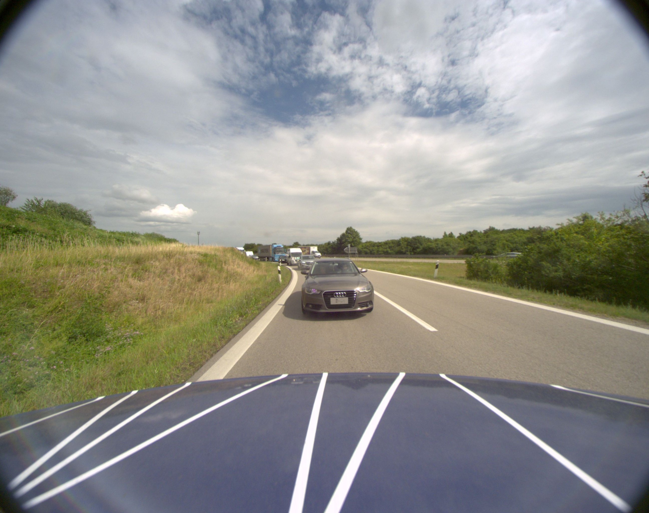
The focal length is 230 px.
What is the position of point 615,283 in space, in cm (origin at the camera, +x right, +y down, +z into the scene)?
(1123, 95, 883)

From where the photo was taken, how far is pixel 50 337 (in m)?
4.54

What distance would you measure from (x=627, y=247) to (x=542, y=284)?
3.86 meters

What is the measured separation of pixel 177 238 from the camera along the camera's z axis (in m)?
73.7

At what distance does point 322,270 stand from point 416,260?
37.0 meters

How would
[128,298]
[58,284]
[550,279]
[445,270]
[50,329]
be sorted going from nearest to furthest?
[50,329] → [58,284] → [128,298] → [550,279] → [445,270]

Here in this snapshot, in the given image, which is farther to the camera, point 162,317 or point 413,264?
point 413,264

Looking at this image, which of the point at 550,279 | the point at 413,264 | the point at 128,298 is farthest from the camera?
the point at 413,264

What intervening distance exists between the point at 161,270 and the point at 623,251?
61.8 ft

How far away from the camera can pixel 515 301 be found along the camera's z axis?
7.27 meters

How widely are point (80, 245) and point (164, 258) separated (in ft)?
20.1

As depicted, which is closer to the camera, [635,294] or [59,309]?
[59,309]

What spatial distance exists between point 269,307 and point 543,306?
27.1 feet

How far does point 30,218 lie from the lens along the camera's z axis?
59.5 ft

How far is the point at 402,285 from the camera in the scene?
11462mm

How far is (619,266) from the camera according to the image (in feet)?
28.8

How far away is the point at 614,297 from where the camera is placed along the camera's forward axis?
29.7 ft

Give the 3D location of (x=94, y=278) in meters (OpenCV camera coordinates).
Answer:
(-7.26, 0.62, 7.14)

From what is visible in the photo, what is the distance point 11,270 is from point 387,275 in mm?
16690

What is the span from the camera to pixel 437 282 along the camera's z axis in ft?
40.0

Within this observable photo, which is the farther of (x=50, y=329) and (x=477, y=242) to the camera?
(x=477, y=242)

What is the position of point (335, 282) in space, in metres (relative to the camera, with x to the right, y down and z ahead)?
(0.25, 0.62, 6.08)

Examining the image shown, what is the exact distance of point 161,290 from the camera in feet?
29.3
